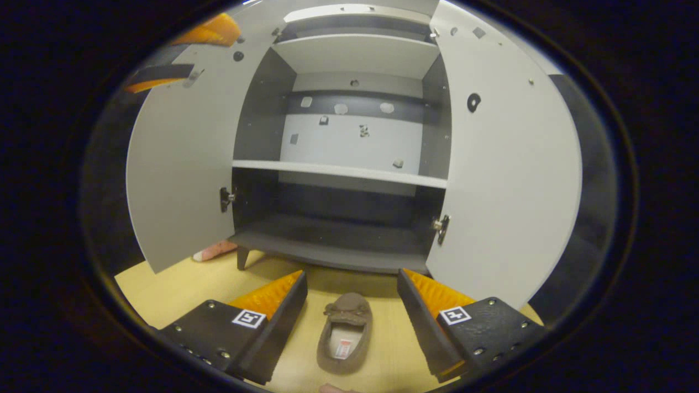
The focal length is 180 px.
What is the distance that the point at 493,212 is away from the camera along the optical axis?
15.7 cm

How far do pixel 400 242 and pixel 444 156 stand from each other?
262 millimetres

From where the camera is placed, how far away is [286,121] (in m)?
0.569

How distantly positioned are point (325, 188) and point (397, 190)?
0.235 metres

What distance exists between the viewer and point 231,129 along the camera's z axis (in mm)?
300

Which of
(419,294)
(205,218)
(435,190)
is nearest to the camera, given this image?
(419,294)

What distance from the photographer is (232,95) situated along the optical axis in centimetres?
25.8

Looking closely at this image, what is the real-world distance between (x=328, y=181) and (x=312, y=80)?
45.5 cm

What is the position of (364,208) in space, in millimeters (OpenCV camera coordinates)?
(50, 46, 573)

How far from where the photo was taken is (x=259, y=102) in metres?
0.383

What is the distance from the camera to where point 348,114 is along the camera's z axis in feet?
1.802

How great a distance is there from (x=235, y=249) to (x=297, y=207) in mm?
277

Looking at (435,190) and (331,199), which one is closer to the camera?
(435,190)

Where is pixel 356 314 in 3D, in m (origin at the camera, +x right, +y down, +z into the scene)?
(0.012, 0.247, 0.259)

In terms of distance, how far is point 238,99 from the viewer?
0.938ft

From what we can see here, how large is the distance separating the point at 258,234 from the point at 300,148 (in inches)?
14.40

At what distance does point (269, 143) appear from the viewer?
0.509 meters

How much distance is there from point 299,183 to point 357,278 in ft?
1.266

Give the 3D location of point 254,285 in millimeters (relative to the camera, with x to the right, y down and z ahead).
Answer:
(-238, 250, 342)

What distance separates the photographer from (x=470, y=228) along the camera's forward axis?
0.201m

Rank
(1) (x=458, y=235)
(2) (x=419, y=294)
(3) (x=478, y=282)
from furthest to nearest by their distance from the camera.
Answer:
(1) (x=458, y=235)
(3) (x=478, y=282)
(2) (x=419, y=294)

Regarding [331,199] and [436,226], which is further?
[331,199]
